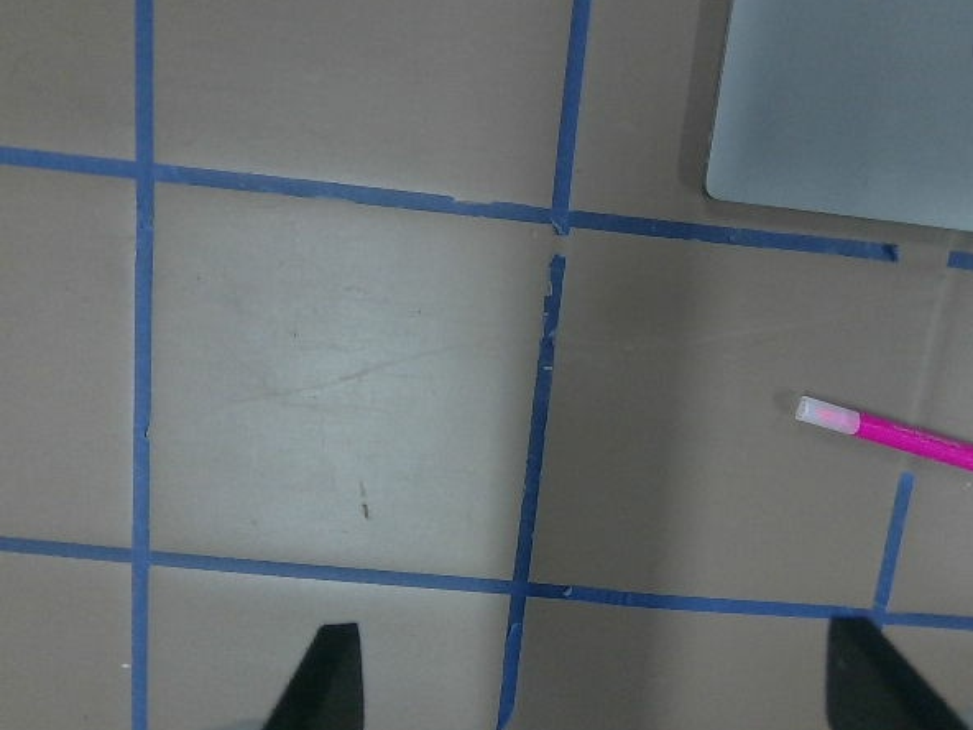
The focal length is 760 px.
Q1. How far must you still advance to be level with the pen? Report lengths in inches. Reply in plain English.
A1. 12.5 inches ahead.

